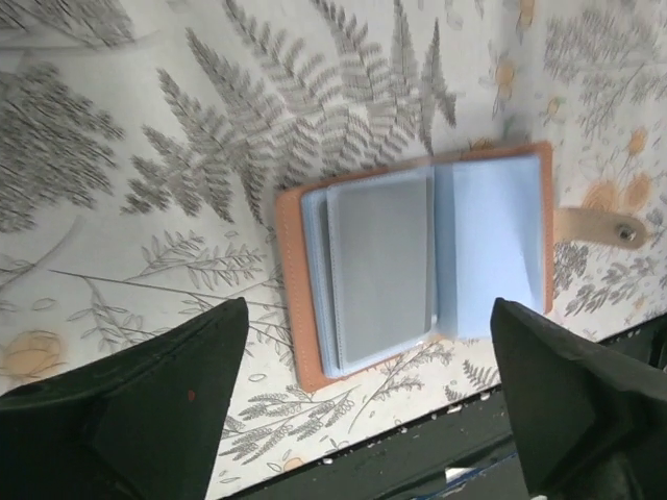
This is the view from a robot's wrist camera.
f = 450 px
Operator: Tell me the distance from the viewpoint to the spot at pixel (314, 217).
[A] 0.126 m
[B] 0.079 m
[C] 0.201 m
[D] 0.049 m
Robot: [C] 0.201 m
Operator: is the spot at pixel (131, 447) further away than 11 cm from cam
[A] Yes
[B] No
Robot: [B] No
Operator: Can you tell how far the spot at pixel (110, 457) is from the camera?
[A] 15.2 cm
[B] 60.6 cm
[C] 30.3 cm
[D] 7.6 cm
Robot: [D] 7.6 cm
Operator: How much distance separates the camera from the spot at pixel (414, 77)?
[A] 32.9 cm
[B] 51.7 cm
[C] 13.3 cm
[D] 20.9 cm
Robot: [D] 20.9 cm
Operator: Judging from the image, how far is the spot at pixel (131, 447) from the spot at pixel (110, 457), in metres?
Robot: 0.006 m
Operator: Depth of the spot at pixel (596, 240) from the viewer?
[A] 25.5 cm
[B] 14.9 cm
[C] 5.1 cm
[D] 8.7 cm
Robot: [A] 25.5 cm
